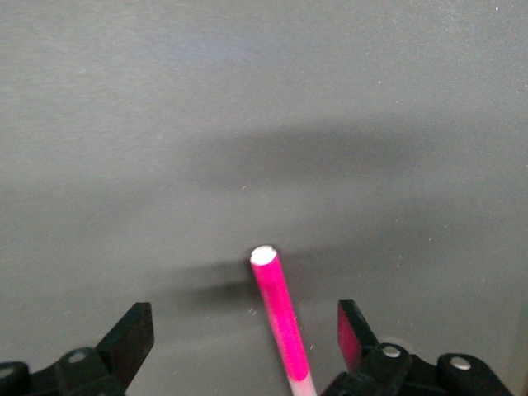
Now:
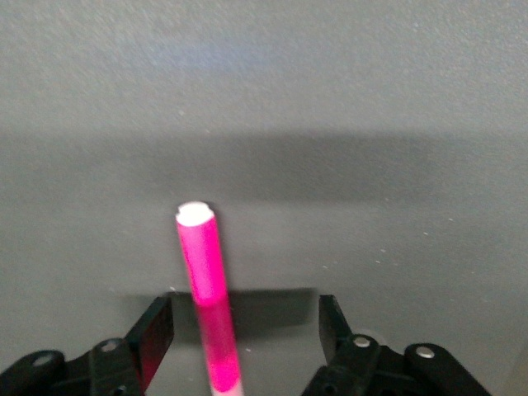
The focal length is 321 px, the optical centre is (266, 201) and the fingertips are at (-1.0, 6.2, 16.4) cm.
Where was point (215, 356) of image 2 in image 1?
[287, 350]
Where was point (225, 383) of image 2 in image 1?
[299, 374]
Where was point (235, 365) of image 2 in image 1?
[303, 357]
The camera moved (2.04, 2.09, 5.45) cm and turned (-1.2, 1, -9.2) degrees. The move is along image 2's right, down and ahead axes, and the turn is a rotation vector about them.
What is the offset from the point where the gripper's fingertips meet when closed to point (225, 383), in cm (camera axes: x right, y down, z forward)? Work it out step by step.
Same point in image 1: (299, 374)
Lens distortion: small
Without the rotation = (299, 374) rotated by (1.2, -1, 9.2) degrees = (266, 368)
Shift in x = 266 - 225 = 41 px
Pixels from centre = 266 - 266 = 0 px
Depth = (focal length * move right - pixels from centre * move ahead) / shift = (321 * 2.04 - 0 * 5.45) / 41 = (654.84 - 0) / 41 = 654.84 / 41 = 16.0 cm
Right of the camera = (x - centre x) * depth / focal length = (225 - 266) * 16.0 / 321 = -2.0 cm
Down from the camera = (y - centre y) * depth / focal length = (383 - 201) * 16.0 / 321 = 9.1 cm
Offset = (right, down, depth) - fingertips = (-2.0, 9.1, 16.0) - (-1.0, 6.2, 16.4) = (-1.0, 2.9, -0.4) cm
Between the fingers? no
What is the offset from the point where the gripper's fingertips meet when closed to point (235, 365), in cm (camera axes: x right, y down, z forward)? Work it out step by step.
Same point in image 1: (303, 357)
Lens distortion: small
Without the rotation = (303, 357) rotated by (1.2, -1, 9.2) degrees = (272, 352)
Shift in x = 272 - 235 = 37 px
Pixels from centre = 272 - 266 = 6 px
Depth = (focal length * move right - pixels from centre * move ahead) / shift = (321 * 2.04 - 6 * 5.45) / 37 = (654.84 - 32.7) / 37 = 622.14 / 37 = 16.8 cm
Right of the camera = (x - centre x) * depth / focal length = (235 - 266) * 16.8 / 321 = -1.6 cm
Down from the camera = (y - centre y) * depth / focal length = (365 - 201) * 16.8 / 321 = 8.6 cm
Offset = (right, down, depth) - fingertips = (-1.6, 8.6, 16.8) - (-1.0, 6.2, 16.4) = (-0.6, 2.4, 0.4) cm
Between the fingers? no
